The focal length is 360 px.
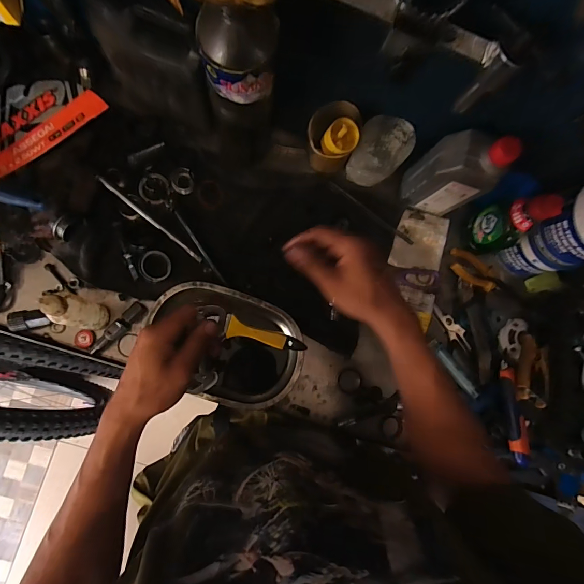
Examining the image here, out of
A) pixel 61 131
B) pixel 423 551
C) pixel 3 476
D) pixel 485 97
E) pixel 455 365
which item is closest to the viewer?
pixel 423 551

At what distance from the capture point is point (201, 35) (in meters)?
0.339

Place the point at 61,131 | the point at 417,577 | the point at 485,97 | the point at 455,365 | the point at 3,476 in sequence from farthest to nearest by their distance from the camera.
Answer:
1. the point at 3,476
2. the point at 455,365
3. the point at 61,131
4. the point at 485,97
5. the point at 417,577

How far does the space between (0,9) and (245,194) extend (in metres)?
0.335

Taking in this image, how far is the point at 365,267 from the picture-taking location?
36.1cm

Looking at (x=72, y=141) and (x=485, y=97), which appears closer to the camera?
(x=485, y=97)

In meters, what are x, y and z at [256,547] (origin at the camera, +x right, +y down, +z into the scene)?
(-0.026, 0.183, 0.242)

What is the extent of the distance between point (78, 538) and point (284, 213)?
46.1 cm

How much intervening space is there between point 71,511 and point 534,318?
2.203ft

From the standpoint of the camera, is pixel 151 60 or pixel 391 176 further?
pixel 391 176

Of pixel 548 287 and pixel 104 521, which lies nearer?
pixel 104 521

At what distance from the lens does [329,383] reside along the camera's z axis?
53.7 centimetres

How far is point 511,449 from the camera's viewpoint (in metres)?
0.520

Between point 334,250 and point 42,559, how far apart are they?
403mm

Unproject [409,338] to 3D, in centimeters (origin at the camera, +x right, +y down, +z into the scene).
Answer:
(12.2, 4.9, 36.8)

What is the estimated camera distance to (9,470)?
1.195 metres

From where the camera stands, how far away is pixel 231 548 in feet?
0.818

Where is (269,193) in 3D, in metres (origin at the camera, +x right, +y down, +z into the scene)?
(-0.034, -0.147, 0.551)

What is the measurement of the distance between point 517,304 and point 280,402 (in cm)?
42.1

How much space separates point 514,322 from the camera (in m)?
0.584

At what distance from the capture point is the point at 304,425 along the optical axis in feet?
1.557

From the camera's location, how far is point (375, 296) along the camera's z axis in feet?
1.181

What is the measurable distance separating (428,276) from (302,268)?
277 mm
